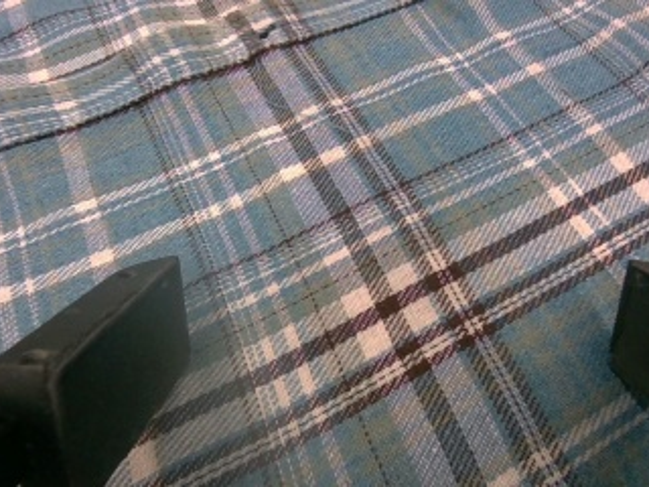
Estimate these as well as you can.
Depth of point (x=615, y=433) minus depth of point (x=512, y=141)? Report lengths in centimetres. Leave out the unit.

-3.3

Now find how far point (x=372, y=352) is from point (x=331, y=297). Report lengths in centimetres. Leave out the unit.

1.5

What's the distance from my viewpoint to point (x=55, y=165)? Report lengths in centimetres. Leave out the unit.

12.2

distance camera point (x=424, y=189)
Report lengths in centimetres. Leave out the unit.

11.0

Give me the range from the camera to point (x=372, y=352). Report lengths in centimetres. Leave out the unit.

9.3

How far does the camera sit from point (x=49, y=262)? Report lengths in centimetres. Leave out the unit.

11.0

